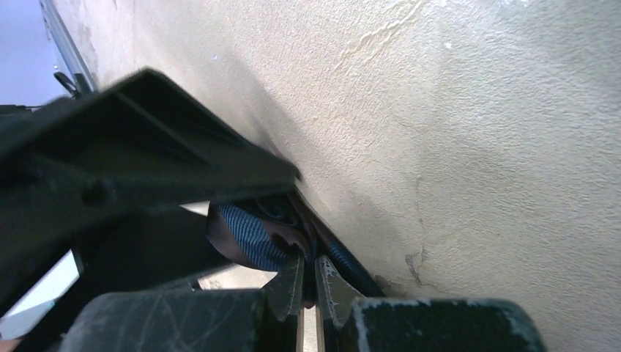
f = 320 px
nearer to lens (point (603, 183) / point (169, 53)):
point (603, 183)
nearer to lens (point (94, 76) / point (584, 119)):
point (584, 119)
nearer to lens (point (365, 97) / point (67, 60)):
point (365, 97)
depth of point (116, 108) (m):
0.123
